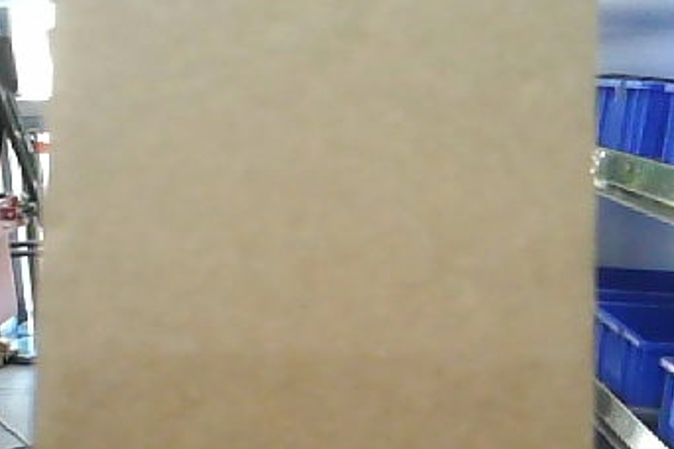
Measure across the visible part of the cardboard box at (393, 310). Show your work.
Actual size ≈ 4.4 cm
Opposite edges: (40, 309), (592, 312)
Apparent size = √((592 − 40)² + (312 − 309)²) = 552 px
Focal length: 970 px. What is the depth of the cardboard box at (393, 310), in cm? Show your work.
Depth = focal length × actual size ÷ apparent size = 970 × 4.4 ÷ 552 = 7.7 cm
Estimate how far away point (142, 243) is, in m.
0.078
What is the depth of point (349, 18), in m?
0.079
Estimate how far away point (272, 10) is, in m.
0.078
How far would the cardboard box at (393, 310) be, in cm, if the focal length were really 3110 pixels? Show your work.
Depth = focal length × actual size ÷ apparent size = 3110 × 4.4 ÷ 552 = 24.8 cm
